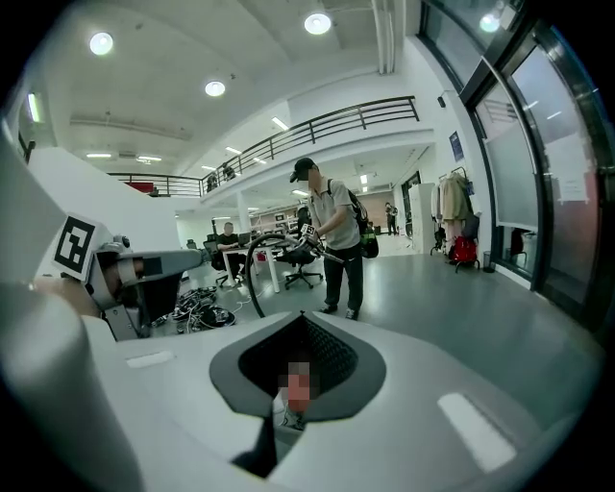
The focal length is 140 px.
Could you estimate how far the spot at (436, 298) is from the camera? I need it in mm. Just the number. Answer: 1158
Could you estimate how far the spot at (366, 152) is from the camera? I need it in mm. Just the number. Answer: 2591
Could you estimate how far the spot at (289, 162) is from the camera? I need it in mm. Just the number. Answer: 3185
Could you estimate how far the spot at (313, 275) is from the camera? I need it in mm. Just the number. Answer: 2284
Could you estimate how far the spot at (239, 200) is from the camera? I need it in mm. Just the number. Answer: 4026
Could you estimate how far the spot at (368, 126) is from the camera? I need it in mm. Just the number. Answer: 2555
